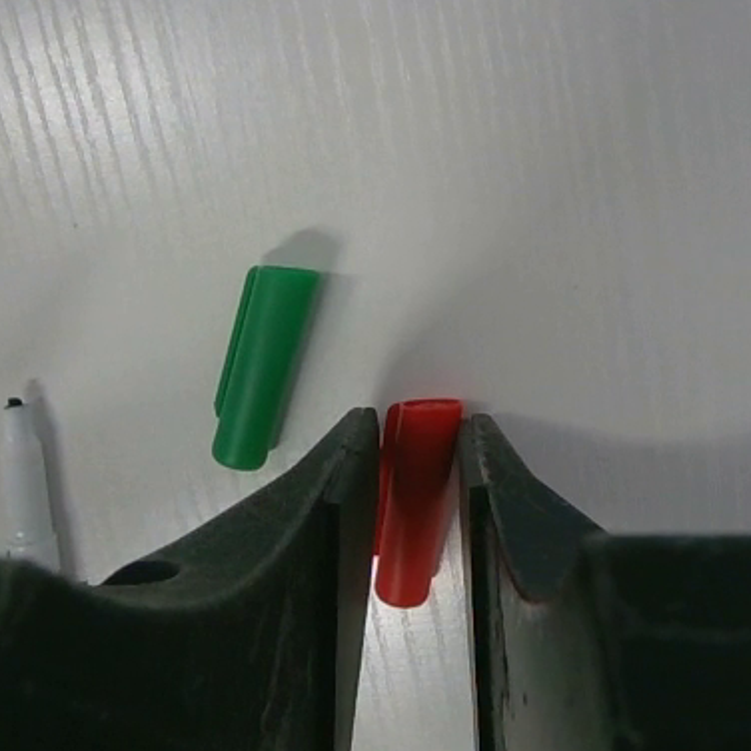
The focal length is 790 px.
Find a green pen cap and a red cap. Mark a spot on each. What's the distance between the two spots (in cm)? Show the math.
Green pen cap: at (278, 298), depth ≈ 14.4 cm
Red cap: at (420, 438), depth ≈ 14.6 cm
Difference across the image ≈ 3.7 cm
Depth difference = 14.6 - 14.4 = 0.2 cm
Straight-line distance = √(difference across the image² + depth difference²) = √(3.7² + 0.2²) = 3.7 cm
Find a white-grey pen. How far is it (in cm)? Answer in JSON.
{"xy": [32, 542], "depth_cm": 16.7}
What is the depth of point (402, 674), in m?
0.163
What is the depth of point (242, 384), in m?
0.149
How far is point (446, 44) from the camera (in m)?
0.139
